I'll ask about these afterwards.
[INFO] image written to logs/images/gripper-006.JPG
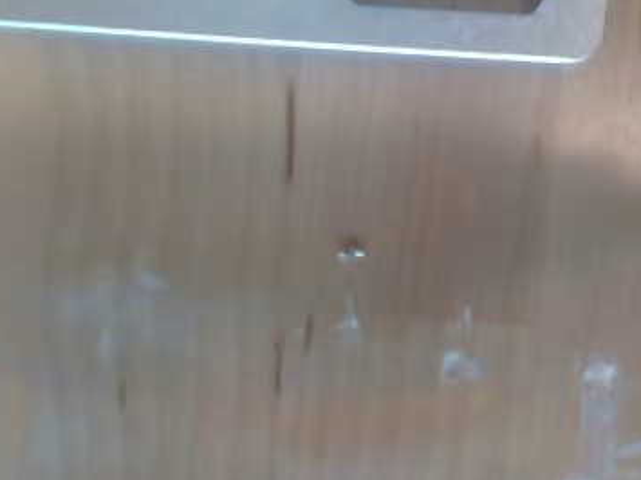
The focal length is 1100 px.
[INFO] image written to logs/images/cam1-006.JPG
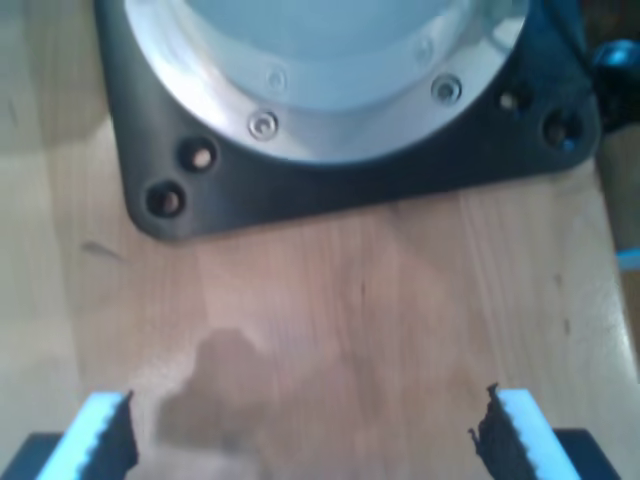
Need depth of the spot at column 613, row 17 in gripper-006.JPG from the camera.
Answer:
roughly 186 mm
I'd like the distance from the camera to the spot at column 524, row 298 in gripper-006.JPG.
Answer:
roughly 189 mm
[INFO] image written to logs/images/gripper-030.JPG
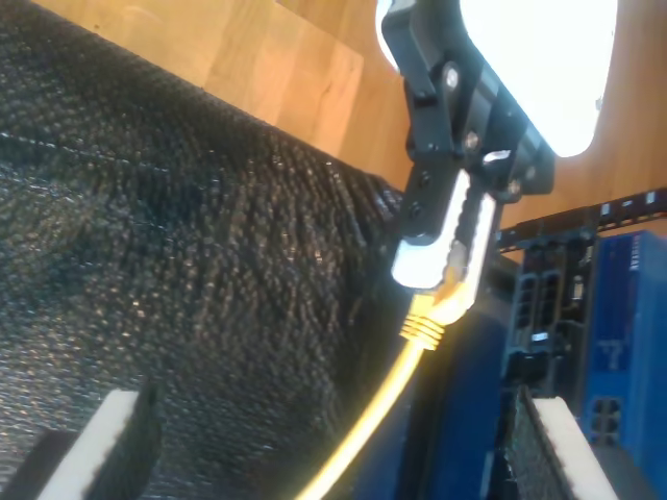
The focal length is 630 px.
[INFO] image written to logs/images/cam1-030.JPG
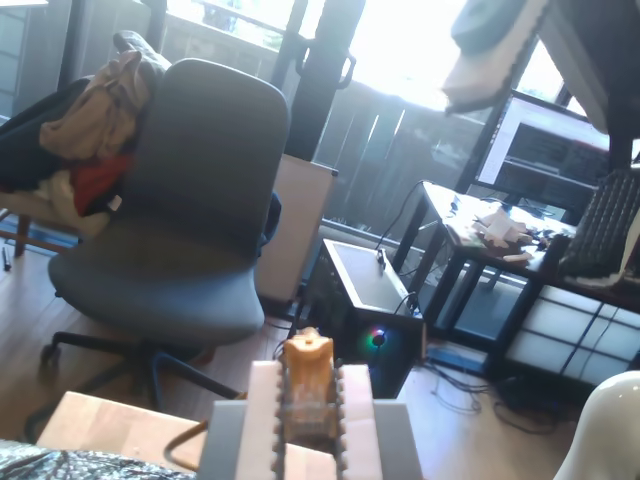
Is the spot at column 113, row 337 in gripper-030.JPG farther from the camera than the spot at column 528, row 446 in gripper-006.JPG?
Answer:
yes
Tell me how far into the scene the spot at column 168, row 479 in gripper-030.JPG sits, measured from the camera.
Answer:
roughly 521 mm
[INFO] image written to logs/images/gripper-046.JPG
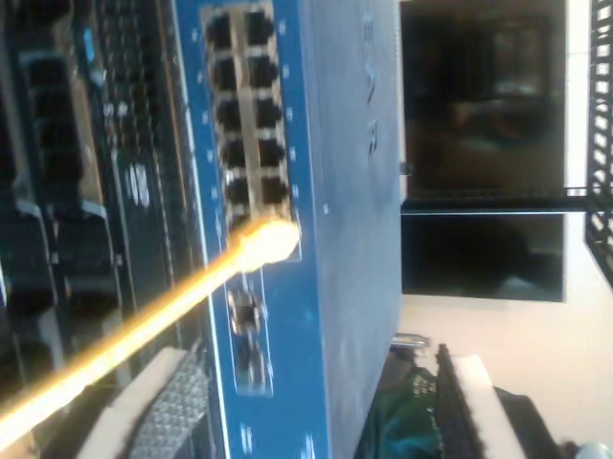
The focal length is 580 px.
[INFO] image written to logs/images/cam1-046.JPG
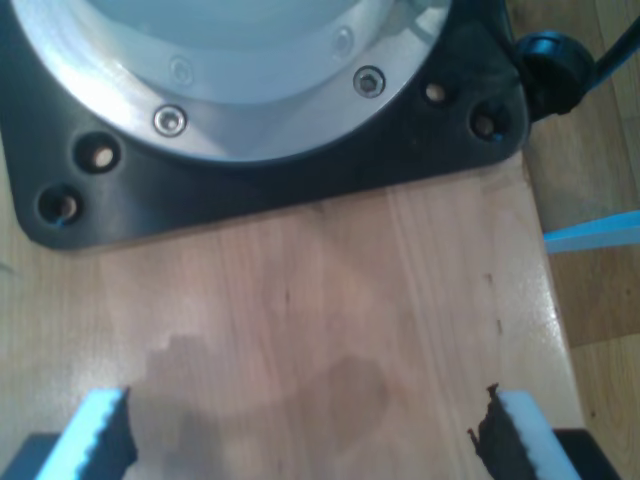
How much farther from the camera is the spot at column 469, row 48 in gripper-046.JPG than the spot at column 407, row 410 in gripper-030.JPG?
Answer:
2063 mm
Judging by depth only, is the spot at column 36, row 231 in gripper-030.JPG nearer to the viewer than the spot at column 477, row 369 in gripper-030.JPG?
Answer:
yes
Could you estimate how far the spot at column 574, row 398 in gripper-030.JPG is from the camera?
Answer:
roughly 533 mm
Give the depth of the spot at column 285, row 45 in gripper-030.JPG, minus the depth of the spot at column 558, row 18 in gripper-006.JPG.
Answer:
557 mm
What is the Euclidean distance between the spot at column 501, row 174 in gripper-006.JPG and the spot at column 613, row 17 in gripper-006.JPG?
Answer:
roughly 31 mm
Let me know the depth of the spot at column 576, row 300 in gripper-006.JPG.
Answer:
roughly 189 mm
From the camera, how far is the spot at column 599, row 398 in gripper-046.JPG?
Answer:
roughly 3631 mm
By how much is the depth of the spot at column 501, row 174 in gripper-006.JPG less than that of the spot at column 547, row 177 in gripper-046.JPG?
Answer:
2637 mm
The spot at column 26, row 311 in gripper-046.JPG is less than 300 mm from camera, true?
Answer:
yes
